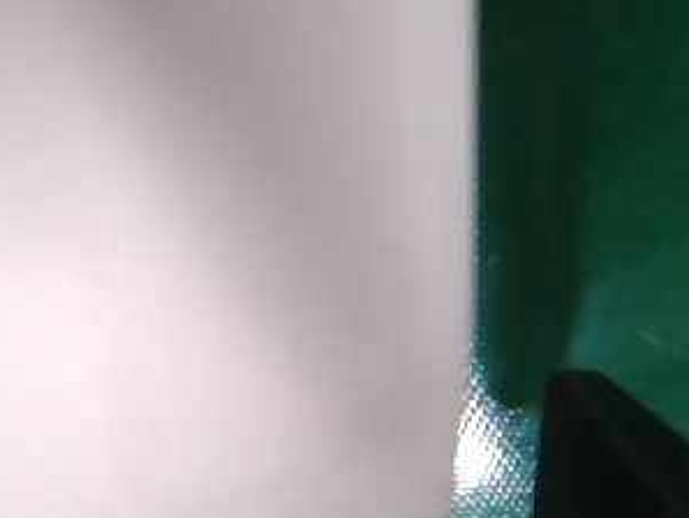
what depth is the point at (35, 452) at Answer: 0.076 m.
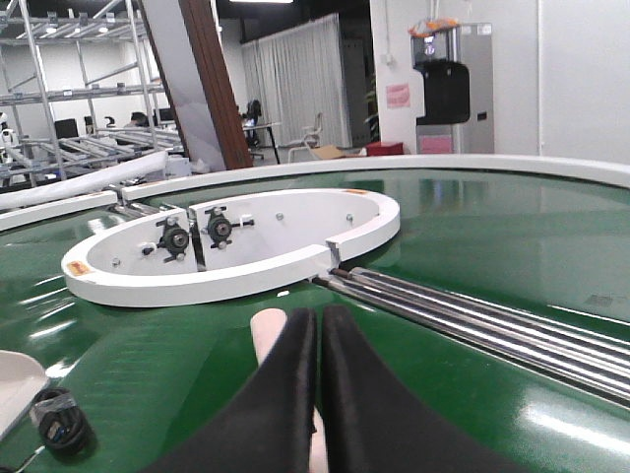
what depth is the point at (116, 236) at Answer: 1.004 m.
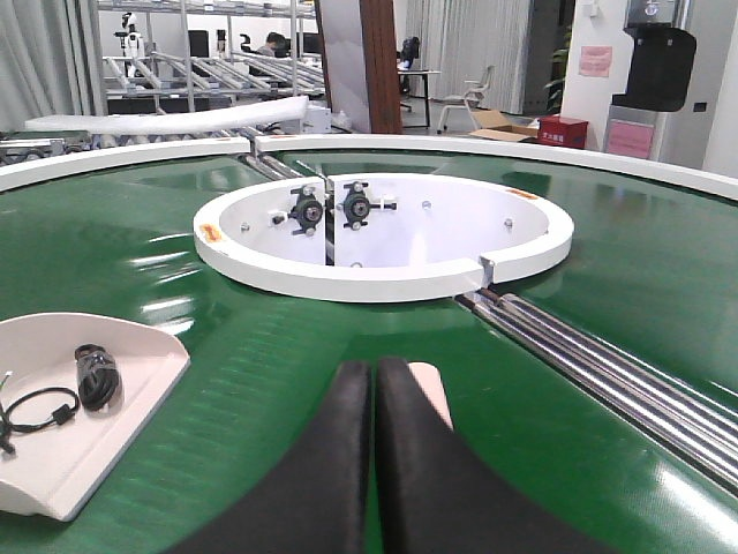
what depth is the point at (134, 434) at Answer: 0.489 m.
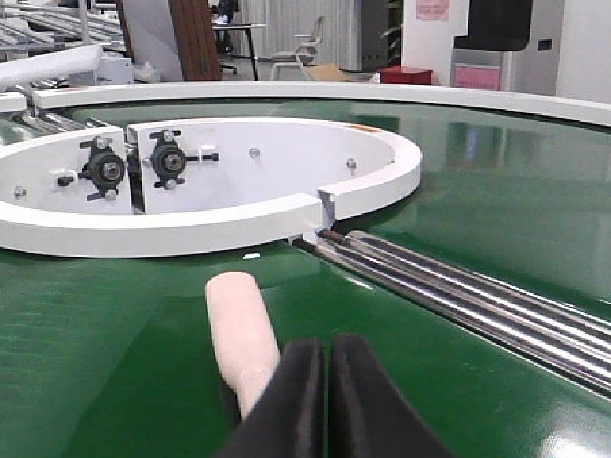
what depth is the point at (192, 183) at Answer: 1.212 m.
